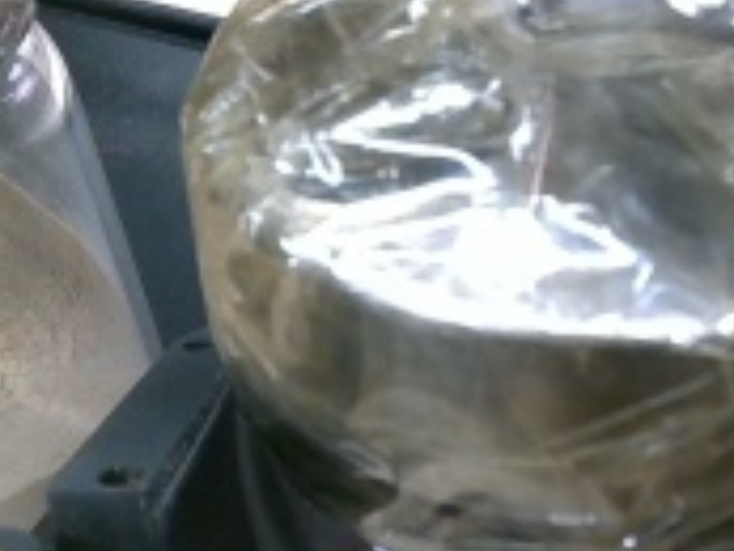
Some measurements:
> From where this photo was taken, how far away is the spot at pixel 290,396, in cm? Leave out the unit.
7.3
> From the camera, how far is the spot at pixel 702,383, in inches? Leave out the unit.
2.4
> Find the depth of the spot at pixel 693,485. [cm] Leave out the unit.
6.4
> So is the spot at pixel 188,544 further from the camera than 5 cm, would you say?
yes
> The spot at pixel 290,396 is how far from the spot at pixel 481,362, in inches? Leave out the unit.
0.7
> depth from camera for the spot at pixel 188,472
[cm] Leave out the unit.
8.1
